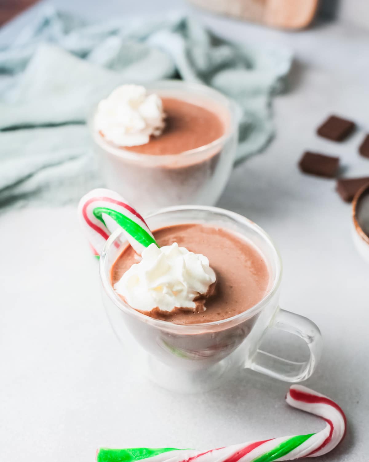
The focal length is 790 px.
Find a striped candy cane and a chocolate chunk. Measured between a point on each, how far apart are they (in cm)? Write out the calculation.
Striped candy cane: pixel (111, 218), depth: about 39.7 cm
Chocolate chunk: pixel (319, 164), depth: about 54.0 cm
Offset across the image: about 13.5 cm
Depth offset = 54.0 - 39.7 = 14.3 cm
Straight-line distance = sqrt(offset across the image^2 + depth offset^2) = sqrt(13.5^2 + 14.3^2) = 19.7 cm
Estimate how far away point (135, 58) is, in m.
0.641
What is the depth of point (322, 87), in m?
0.659
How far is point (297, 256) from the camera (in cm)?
47.0
